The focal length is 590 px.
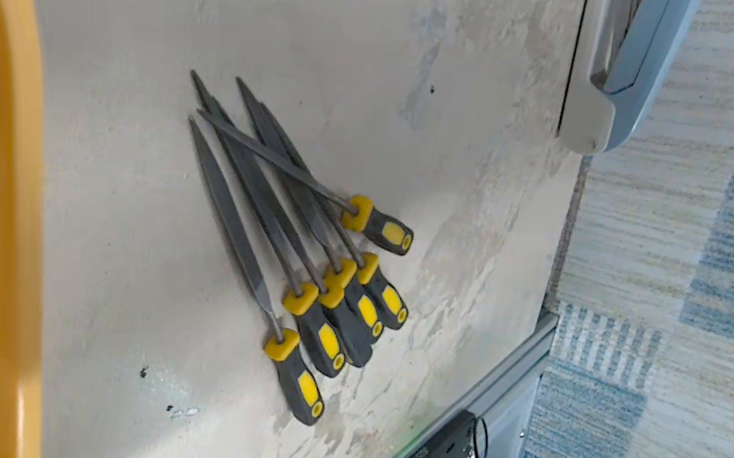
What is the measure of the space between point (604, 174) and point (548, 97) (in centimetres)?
21.7

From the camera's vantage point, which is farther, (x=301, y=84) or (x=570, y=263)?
(x=570, y=263)

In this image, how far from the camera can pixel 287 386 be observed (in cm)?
29.3

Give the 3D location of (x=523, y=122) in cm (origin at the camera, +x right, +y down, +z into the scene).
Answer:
(10.4, -6.8, 47.4)

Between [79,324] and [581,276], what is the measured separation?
613mm

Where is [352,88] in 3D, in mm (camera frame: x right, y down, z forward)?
(-11, -60, 289)

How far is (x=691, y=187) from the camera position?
2.134ft

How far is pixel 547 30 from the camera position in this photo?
458 mm

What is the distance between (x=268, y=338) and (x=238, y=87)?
114 millimetres

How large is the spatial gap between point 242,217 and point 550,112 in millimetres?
336

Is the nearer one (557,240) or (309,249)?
(309,249)

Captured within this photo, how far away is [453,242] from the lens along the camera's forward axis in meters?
0.429

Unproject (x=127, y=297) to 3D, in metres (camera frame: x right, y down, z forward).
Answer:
(-0.088, 0.023, 0.200)

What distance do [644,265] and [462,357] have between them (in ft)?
0.864

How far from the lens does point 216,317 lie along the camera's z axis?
0.803ft

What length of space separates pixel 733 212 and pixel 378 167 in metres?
0.446

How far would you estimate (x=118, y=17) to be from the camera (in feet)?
0.578

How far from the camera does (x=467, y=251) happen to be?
45.4 cm

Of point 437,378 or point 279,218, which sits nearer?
point 279,218

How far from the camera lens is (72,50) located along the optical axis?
6.51 inches

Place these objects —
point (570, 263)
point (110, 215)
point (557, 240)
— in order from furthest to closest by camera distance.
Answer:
point (570, 263), point (557, 240), point (110, 215)

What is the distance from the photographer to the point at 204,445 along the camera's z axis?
0.848 ft

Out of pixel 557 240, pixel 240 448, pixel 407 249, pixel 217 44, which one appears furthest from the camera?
pixel 557 240
